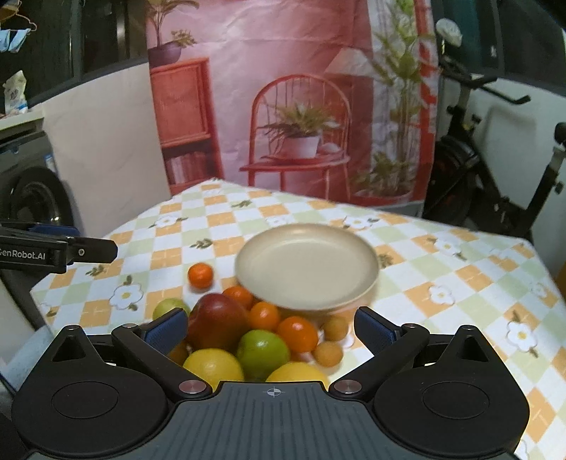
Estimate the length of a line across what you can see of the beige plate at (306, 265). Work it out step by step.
Actual size ≈ 19.3 cm
Edge pixels: (234, 267), (379, 267)
Size in the image = 379 − 234 = 145 px
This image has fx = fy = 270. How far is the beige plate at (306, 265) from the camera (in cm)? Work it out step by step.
Depth = focal length × actual size / size in the image = 270 × 19.3 / 145 = 35.9 cm
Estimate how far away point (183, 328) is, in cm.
12.3
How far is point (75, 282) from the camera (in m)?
0.371
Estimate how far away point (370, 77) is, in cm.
86.2
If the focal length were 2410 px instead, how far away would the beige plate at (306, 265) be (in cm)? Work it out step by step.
Depth = focal length × actual size / size in the image = 2410 × 19.3 / 145 = 320.8 cm
